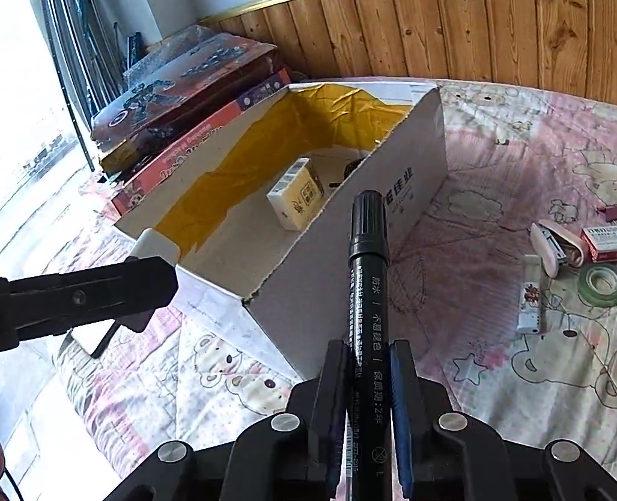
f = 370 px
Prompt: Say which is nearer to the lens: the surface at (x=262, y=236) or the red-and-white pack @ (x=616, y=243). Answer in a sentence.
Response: The red-and-white pack @ (x=616, y=243) is closest.

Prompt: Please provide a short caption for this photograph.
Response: Robot gripper near an open cardboard box

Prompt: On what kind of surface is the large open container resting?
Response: A pink and white patterned cloth

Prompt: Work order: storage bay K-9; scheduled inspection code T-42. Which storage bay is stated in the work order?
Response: K-9

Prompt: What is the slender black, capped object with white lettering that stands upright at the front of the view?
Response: It is a black marker pen.

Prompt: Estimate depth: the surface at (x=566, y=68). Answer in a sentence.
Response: It's about 46.1 centimeters away.

